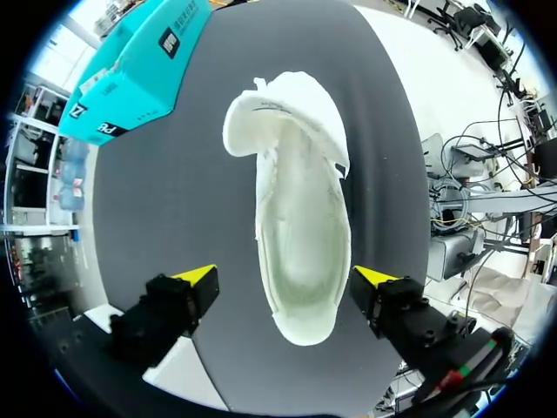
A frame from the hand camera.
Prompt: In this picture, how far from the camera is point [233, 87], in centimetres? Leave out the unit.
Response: 24.4

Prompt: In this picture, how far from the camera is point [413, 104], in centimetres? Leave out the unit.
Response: 91.8

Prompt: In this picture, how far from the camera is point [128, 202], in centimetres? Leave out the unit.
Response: 25.5

